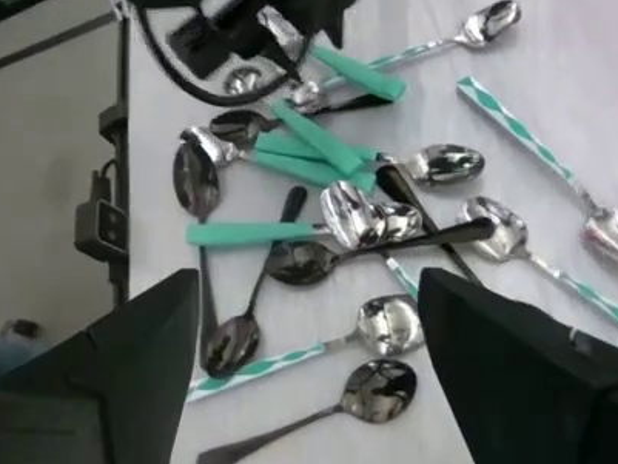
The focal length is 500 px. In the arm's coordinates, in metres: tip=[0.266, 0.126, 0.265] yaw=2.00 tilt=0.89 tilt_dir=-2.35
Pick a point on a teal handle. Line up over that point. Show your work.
Teal handle: at (214, 235)
Where the gripper would land: (437, 390)
Offset right in the image ≈ -0.161 m
Offset up in the image ≈ 0.129 m
Image right, in the arm's axes = (cos(yaw), sin(yaw)) = (cos(2.00), sin(2.00)) = (-0.416, 0.909)
Image up, in the arm's axes = (-sin(yaw), cos(yaw)) = (-0.909, -0.416)
Move = offset right × image right + offset up × image up = -0.161 × (-0.416, 0.909) + 0.129 × (-0.909, -0.416) = (-0.050, -0.200) m
New position = tip + move = (0.266, 0.126) + (-0.050, -0.200) = (0.216, -0.074) m
Distance to move = √((-0.050)² + (-0.200)²) = 0.206 m
Lined up before the move (within 0.02 m)? 0.206 ≥ 0.02, so no
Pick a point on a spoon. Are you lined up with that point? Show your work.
Spoon: at (506, 247)
Where the gripper would land: (437, 390)
Offset right in the image ≈ 0.059 m
Offset up in the image ≈ 0.092 m
Image right, in the arm's axes = (cos(yaw), sin(yaw)) = (cos(2.00), sin(2.00)) = (-0.416, 0.909)
Image up, in the arm's axes = (-sin(yaw), cos(yaw)) = (-0.909, -0.416)
Move = offset right × image right + offset up × image up = 0.059 × (-0.416, 0.909) + 0.092 × (-0.909, -0.416) = (-0.108, 0.015) m
New position = tip + move = (0.266, 0.126) + (-0.108, 0.015) = (0.158, 0.141) m
Distance to move = √((-0.108)² + 0.015²) = 0.109 m
Lined up (within 0.02 m)? 0.109 ≥ 0.02, so no
